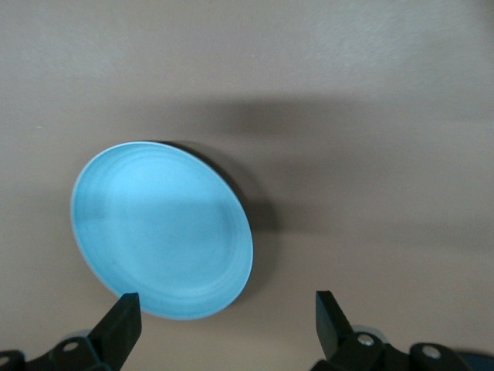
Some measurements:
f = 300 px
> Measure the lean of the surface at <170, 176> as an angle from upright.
88°.
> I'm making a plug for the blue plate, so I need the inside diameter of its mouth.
193 mm.
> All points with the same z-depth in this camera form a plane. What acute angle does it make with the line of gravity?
67°.
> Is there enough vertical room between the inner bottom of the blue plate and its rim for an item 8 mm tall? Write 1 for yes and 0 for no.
1
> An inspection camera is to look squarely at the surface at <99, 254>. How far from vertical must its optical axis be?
30°.
